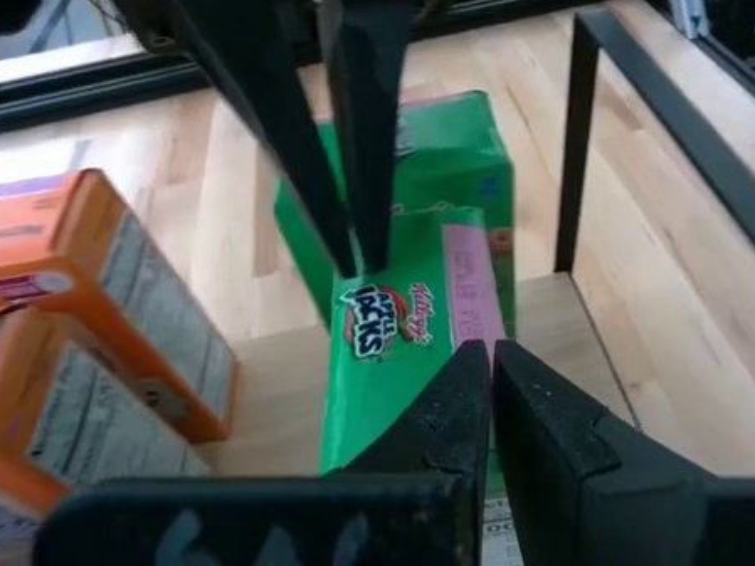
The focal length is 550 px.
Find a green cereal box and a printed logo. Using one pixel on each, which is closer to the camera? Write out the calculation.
Green cereal box: at (456, 170), depth ≈ 16.0 cm
Printed logo: at (380, 316), depth ≈ 12.1 cm
Depths: 12.1 < 16.0
Closer to the camera: printed logo
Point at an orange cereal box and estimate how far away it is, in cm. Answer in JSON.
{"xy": [37, 241], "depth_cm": 15.8}
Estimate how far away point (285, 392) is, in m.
0.26
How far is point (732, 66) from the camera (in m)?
0.47
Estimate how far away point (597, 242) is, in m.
0.35
